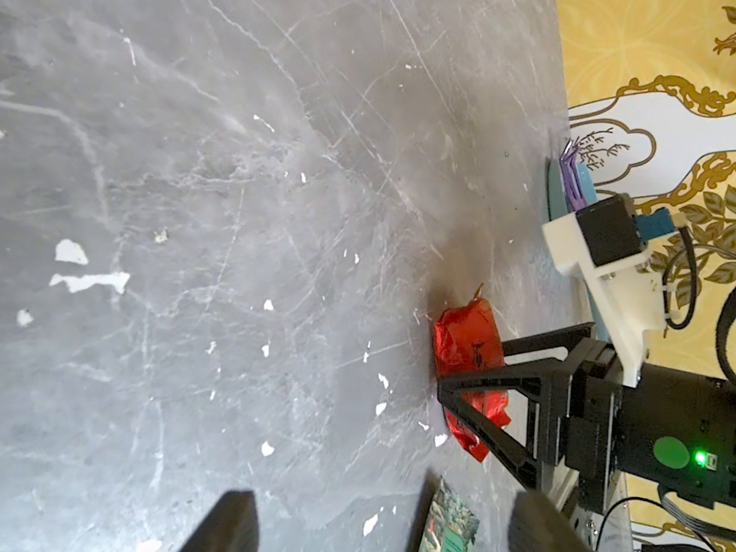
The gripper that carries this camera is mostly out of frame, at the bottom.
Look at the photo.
Is it a move to the right to line the TCP up with the red sachet located at x=469, y=344?
A) No
B) Yes
Answer: B) Yes
Required end-effector translation to the green label located at x=454, y=550?
A) right by 5.0 cm, down by 21.7 cm, forward by 13.4 cm
B) right by 5.0 cm, up by 21.7 cm, forward by 13.4 cm
C) left by 5.0 cm, up by 21.7 cm, forward by 13.4 cm
D) left by 5.0 cm, down by 21.7 cm, forward by 13.4 cm
Answer: A) right by 5.0 cm, down by 21.7 cm, forward by 13.4 cm
Please report the distance between the lens and the red sachet located at x=469, y=344.
A) 32.3 cm
B) 20.0 cm
C) 51.9 cm
D) 12.5 cm
Answer: A) 32.3 cm
